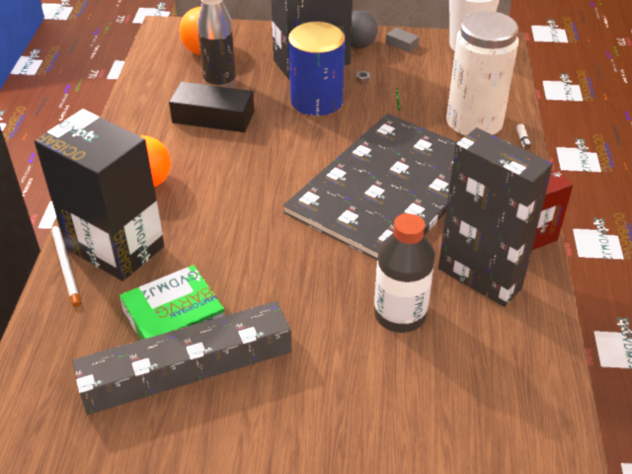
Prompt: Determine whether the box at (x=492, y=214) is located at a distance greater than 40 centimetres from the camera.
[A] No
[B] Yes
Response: B

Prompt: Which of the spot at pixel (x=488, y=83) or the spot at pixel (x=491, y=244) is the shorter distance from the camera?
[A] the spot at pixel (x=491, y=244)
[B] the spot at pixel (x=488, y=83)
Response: A

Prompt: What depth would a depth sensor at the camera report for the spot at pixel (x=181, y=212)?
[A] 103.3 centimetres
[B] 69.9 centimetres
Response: A

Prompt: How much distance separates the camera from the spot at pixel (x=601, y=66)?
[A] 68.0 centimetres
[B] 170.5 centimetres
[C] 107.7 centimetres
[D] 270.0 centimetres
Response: D

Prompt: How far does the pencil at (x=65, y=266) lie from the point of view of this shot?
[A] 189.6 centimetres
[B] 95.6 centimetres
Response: B

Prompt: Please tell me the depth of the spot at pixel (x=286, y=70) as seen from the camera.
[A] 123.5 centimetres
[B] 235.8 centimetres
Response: A

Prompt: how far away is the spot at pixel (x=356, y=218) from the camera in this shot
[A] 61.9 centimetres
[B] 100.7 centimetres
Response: B

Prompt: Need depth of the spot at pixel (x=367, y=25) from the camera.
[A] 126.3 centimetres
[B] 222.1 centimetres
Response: A

